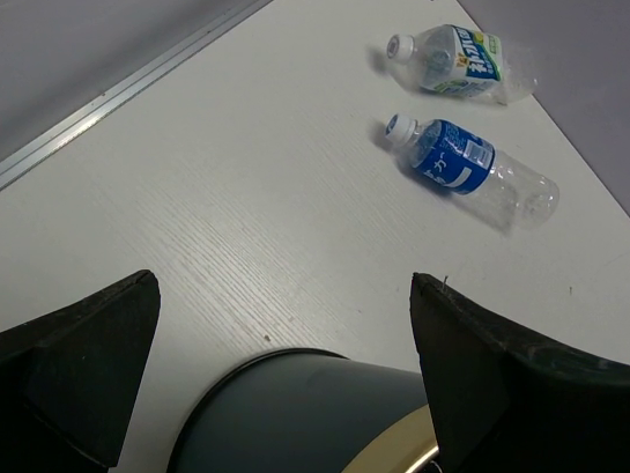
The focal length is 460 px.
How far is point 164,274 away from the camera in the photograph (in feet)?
1.319

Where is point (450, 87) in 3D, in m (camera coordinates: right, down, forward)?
(0.158, -0.175, 0.534)

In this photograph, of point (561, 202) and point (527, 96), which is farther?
point (561, 202)

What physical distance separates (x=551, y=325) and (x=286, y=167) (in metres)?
0.385

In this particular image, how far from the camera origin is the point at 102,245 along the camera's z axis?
1.267 ft

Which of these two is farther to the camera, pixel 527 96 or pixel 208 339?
pixel 527 96

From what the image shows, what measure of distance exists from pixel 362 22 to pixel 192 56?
212 millimetres

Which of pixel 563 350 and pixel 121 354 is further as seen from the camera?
pixel 121 354

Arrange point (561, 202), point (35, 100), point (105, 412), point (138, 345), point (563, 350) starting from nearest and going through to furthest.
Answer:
point (563, 350) → point (105, 412) → point (138, 345) → point (35, 100) → point (561, 202)

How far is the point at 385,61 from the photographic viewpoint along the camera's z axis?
0.540m

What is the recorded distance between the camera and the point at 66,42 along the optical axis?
1.126 ft

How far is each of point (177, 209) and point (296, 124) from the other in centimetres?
15.7

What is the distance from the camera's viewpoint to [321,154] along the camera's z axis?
485 mm

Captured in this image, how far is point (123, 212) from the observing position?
0.398 meters

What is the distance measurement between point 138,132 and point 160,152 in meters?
0.027

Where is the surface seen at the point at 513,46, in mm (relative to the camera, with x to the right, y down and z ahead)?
(262, -250, 600)

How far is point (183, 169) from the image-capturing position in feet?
1.395

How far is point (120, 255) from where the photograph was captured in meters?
0.391

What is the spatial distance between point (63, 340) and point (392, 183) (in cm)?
45.4

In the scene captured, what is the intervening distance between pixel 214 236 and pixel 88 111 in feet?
0.539

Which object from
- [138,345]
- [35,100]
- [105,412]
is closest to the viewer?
[105,412]

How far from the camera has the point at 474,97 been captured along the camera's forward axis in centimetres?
58.5

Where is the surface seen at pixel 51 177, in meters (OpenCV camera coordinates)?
(-0.227, -0.051, 0.380)
